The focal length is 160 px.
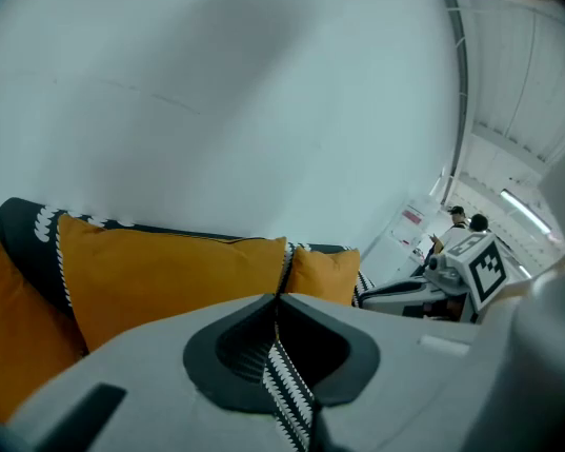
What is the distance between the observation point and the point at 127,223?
29.0 centimetres

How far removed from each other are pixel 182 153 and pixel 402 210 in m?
1.603

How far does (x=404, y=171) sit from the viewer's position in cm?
92.8

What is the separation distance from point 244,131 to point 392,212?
4.529ft

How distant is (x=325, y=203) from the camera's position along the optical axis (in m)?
0.652

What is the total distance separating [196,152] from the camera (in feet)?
0.990

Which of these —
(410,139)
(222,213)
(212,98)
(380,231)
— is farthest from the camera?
(380,231)

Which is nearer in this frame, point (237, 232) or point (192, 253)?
point (192, 253)

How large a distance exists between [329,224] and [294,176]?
14.73 inches

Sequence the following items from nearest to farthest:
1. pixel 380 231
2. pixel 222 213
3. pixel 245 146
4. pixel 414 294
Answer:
pixel 414 294
pixel 245 146
pixel 222 213
pixel 380 231

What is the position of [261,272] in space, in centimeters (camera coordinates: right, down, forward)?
(-5.2, 11.6, 38.7)

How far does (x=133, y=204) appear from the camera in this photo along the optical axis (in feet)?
0.925

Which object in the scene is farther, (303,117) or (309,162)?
(309,162)

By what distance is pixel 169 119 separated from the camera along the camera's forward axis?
23.4 centimetres

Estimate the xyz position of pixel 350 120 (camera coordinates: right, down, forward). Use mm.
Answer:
(242, -363, 465)

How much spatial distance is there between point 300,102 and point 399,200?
49.04 inches

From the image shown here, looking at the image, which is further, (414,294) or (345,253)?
(345,253)

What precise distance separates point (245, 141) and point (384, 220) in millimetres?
1289

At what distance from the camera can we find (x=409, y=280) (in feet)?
0.641

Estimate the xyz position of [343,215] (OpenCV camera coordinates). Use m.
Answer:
(0.312, -0.052, 0.784)

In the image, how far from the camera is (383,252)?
50.94 inches

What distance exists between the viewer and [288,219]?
1.924 feet

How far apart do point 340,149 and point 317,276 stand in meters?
0.462
